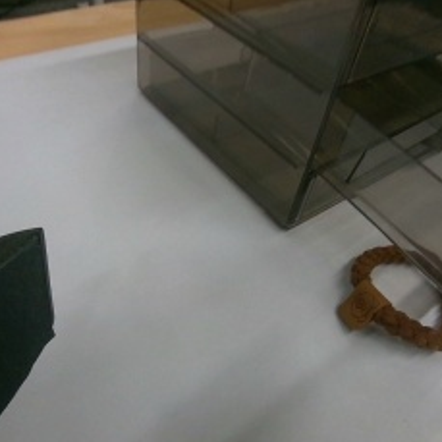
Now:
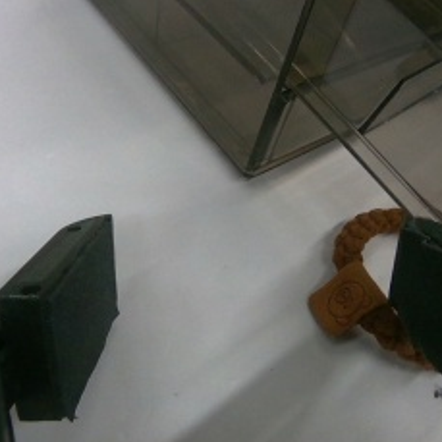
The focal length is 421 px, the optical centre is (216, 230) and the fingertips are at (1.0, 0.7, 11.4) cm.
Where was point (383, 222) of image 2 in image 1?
[382, 255]
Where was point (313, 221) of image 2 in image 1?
[334, 257]
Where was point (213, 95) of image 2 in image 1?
[256, 174]
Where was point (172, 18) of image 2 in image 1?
[224, 123]
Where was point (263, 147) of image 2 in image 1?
[296, 209]
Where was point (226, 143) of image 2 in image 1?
[269, 206]
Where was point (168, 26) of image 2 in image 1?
[222, 129]
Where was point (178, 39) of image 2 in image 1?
[229, 137]
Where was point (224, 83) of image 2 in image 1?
[263, 165]
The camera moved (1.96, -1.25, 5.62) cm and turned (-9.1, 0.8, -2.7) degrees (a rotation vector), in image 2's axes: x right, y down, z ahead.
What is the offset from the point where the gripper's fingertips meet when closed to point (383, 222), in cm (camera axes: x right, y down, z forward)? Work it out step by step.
In image 1: (382, 255)
Lens distortion: small
With the camera's turn undone = (382, 255) rotated by (9.1, -0.8, 2.7) degrees = (376, 196)
Shift in y = 196 − 222 = -26 px
Pixels from centre = 196 − 230 = -34 px
Depth = (focal length × move down − pixels from centre × move ahead) / shift = (421 × (-1.25) − (-34) × 5.62) / (-26) = (-526.25 − (-191.08)) / (-26) = -335.17 / (-26) = 12.9 cm
Right of the camera = (x − centre x) × depth / focal length = (383 − 216) × 12.9 / 421 = 5.1 cm
Down from the camera = (y − centre y) × depth / focal length = (222 − 230) × 12.9 / 421 = -0.2 cm
From the fingertips = (right, down, depth) − fingertips = (5.1, -0.2, 12.9) − (1.0, 0.7, 11.4) = (4.1, -0.9, 1.5) cm
Would closing now pinch that exact spot? no
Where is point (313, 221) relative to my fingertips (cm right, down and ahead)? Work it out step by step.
In image 1: (334, 257)
Lens distortion: small
With the camera's turn undone = (334, 257) rotated by (9.1, -0.8, 2.7) degrees = (328, 195)
Shift in y = 195 − 221 = -26 px
Pixels from centre = 195 − 230 = -35 px
Depth = (focal length × move down − pixels from centre × move ahead) / shift = (421 × (-1.25) − (-35) × 5.62) / (-26) = (-526.25 − (-196.7)) / (-26) = -329.55 / (-26) = 12.7 cm
Right of the camera = (x − centre x) × depth / focal length = (313 − 216) × 12.7 / 421 = 2.9 cm
Down from the camera = (y − centre y) × depth / focal length = (221 − 230) × 12.7 / 421 = -0.3 cm
From the fingertips = (right, down, depth) − fingertips = (2.9, -0.3, 12.7) − (1.0, 0.7, 11.4) = (1.9, -1.0, 1.3) cm
Would closing now pinch that exact spot? no
